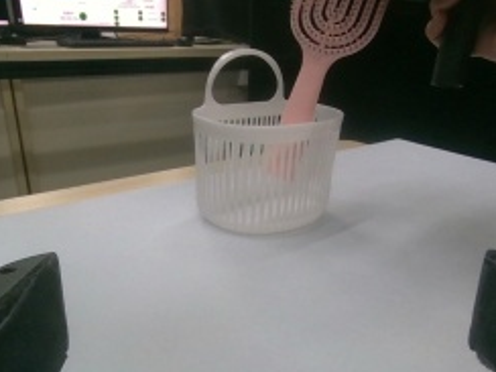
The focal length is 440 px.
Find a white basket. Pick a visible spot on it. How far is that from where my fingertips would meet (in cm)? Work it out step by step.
Where the fingertips would meet: pixel (262, 271), depth ≈ 11.4 cm
White basket: pixel (263, 159), depth ≈ 33.8 cm
Ahead = object depth - fingertip depth = 33.8 - 11.4 = 22.4 cm
Right of the fingertips ≈ 2.0 cm
Down from the fingertips ≈ -7.0 cm
Straight-line distance = √(ahead² + right² + down²) = √(22.4² + 2.0² + (-7.0)²) = 23.6 cm
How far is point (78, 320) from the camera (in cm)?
26.7
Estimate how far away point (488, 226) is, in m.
0.408
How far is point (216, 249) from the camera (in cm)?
35.2
